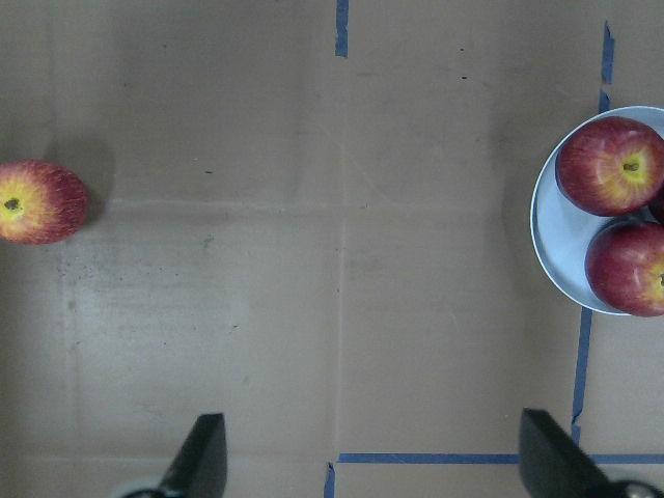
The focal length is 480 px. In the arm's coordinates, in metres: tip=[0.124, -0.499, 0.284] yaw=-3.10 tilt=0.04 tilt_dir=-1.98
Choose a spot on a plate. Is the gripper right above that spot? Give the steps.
Plate: at (563, 230)
Where the gripper would land: (343, 294)
Offset right in the picture ≈ 0.199 m
Offset up in the picture ≈ 0.055 m
Picture right, in the arm's axes = (cos(yaw), sin(yaw)) = (cos(-3.10), sin(-3.10)) = (-0.999, -0.042)
Picture up, in the arm's axes = (-sin(yaw), cos(yaw)) = (0.042, -0.999)
Move = offset right × picture right + offset up × picture up = 0.199 × (-0.999, -0.042) + 0.055 × (0.042, -0.999) = (-0.196, -0.063) m
Target = tip + move = (0.124, -0.499) + (-0.196, -0.063) = (-0.072, -0.562) m
Length of the move = √((-0.196)² + (-0.063)²) = 0.206 m
Lined up (within 0.02 m)? 0.206 ≥ 0.02, so no
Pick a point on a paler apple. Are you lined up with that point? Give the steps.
Paler apple: at (626, 253)
Where the gripper would land: (343, 294)
Offset right in the picture ≈ 0.226 m
Offset up in the picture ≈ 0.037 m
Picture right, in the arm's axes = (cos(yaw), sin(yaw)) = (cos(-3.10), sin(-3.10)) = (-0.999, -0.042)
Picture up, in the arm's axes = (-sin(yaw), cos(yaw)) = (0.042, -0.999)
Move = offset right × picture right + offset up × picture up = 0.226 × (-0.999, -0.042) + 0.037 × (0.042, -0.999) = (-0.224, -0.046) m
Target = tip + move = (0.124, -0.499) + (-0.224, -0.046) = (-0.100, -0.545) m
Length of the move = √((-0.224)² + (-0.046)²) = 0.229 m
Lined up (within 0.02 m)? 0.229 ≥ 0.02, so no
